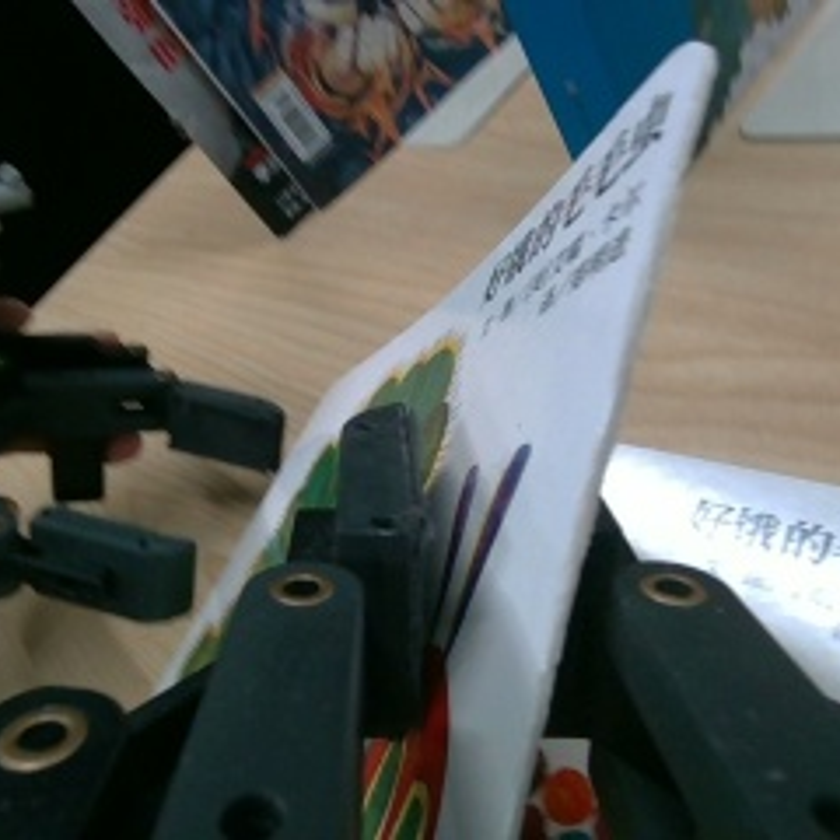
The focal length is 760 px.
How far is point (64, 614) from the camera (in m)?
0.296
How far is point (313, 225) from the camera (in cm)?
38.1
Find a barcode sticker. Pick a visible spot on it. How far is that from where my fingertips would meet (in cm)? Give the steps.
Where the fingertips would meet: pixel (440, 463), depth ≈ 11.2 cm
Barcode sticker: pixel (274, 96), depth ≈ 36.1 cm
Forward = object depth - fingertip depth = 36.1 - 11.2 = 24.9 cm
Right of the fingertips ≈ -5.9 cm
Down from the fingertips ≈ -16.0 cm
Straight-line distance = sqrt(forward^2 + right^2 + down^2) = sqrt(24.9^2 + (-5.9)^2 + (-16.0)^2) = 30.2 cm
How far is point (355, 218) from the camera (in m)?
0.362
